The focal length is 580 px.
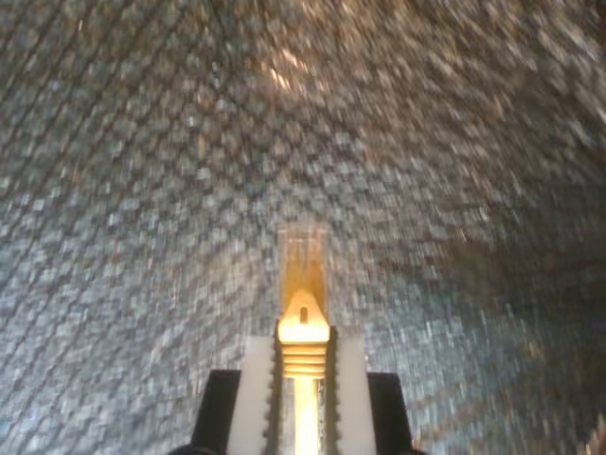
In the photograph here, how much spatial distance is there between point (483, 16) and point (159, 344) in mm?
189

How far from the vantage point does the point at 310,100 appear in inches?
8.99

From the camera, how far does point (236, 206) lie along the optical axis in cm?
23.8

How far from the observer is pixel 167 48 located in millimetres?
215

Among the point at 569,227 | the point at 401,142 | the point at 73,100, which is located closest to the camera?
the point at 73,100

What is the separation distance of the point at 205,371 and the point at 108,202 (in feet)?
0.279

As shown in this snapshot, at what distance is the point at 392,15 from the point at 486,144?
67 mm

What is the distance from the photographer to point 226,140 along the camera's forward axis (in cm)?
22.9

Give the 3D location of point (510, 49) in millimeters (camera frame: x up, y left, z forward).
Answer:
(70, -80, 232)

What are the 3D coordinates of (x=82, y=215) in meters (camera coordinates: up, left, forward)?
(0.004, 0.090, 0.231)

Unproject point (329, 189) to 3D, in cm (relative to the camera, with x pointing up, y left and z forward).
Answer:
(1.5, -0.8, 24.1)

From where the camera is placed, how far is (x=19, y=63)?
0.685 ft

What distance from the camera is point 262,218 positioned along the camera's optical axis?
241 mm

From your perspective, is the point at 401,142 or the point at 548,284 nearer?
the point at 401,142

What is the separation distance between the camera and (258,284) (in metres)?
0.249

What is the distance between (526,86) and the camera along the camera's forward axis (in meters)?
0.238

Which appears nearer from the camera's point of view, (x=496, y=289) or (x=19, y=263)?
(x=19, y=263)

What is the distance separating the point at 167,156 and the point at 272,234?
0.174 ft

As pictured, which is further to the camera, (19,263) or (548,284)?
(548,284)

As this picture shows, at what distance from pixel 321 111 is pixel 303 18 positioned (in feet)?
0.116

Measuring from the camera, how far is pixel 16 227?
0.749 ft

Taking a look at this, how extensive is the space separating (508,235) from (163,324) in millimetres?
157

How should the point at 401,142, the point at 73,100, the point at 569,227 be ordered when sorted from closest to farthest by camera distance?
the point at 73,100 < the point at 401,142 < the point at 569,227
